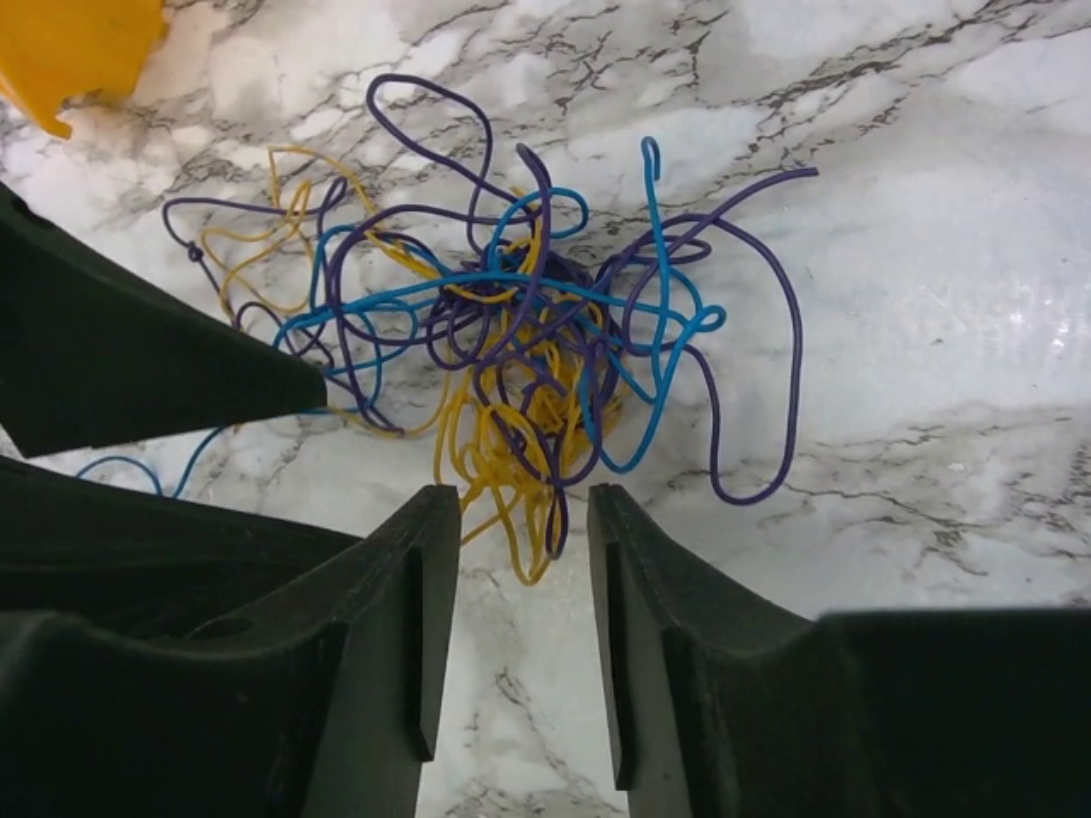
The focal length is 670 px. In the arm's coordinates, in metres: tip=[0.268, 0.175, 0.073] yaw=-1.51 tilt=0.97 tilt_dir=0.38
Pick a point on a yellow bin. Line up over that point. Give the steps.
Yellow bin: pixel (65, 50)
Going straight down, the gripper lands at: (611, 480)
Error right in the picture ≈ -0.203 m
Error up in the picture ≈ 0.163 m
Picture right, in the arm's axes = (cos(yaw), sin(yaw)) = (cos(-1.51), sin(-1.51)) = (0.061, -0.998)
Picture up, in the arm's axes = (-sin(yaw), cos(yaw)) = (0.998, 0.061)
Move = error right * picture right + error up * picture up = -0.203 * (0.061, -0.998) + 0.163 * (0.998, 0.061) = (0.150, 0.213) m
New position = tip + move = (0.268, 0.175) + (0.150, 0.213) = (0.418, 0.388) m
Length of the move = sqrt(0.150^2 + 0.213^2) = 0.261 m
Already lined up (within 0.02 m)? 0.261 >= 0.02, so no
